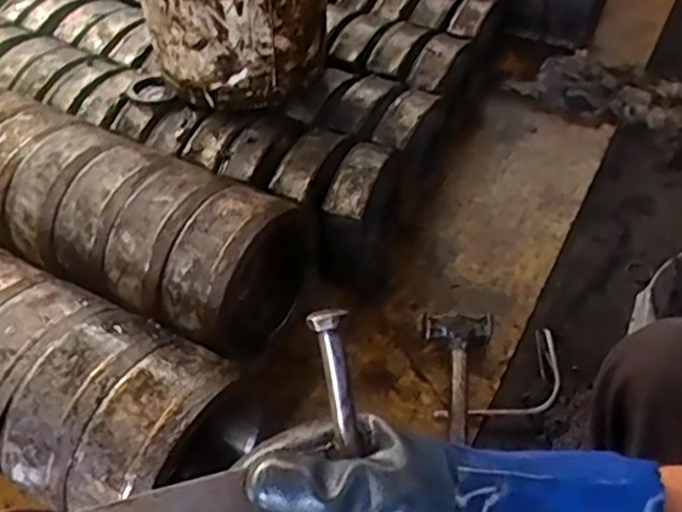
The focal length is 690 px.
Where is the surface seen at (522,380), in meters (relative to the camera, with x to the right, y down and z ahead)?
(0.245, 0.168, 0.932)

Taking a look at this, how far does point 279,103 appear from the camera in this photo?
1049 mm

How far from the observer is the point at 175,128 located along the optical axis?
3.422 ft

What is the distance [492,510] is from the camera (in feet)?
1.030

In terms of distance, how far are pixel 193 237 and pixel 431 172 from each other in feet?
1.618

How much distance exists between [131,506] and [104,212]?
0.630 meters

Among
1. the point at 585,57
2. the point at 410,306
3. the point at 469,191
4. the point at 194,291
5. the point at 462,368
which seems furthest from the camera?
the point at 585,57

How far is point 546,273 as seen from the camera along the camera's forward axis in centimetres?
105.8

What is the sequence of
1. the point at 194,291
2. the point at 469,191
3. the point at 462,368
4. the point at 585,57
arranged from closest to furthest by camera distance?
1. the point at 194,291
2. the point at 462,368
3. the point at 469,191
4. the point at 585,57

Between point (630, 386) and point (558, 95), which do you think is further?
point (558, 95)

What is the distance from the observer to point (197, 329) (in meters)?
0.831

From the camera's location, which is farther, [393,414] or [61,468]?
[393,414]

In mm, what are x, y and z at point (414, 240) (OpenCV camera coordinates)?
(120, -25, 1123)

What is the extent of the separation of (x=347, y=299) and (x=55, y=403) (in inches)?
17.96

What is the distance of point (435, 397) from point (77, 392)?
1.519ft

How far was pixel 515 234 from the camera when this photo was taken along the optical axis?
1138 mm

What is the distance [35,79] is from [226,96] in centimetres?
35.0

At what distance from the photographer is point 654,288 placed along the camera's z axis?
81.3cm

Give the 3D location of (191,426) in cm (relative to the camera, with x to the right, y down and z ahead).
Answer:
(-14.4, 16.4, 66.5)

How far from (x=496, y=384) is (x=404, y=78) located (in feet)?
1.694

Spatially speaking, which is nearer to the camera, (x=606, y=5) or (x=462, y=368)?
(x=462, y=368)

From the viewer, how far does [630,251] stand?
1089 mm

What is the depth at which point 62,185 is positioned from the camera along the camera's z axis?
898 mm
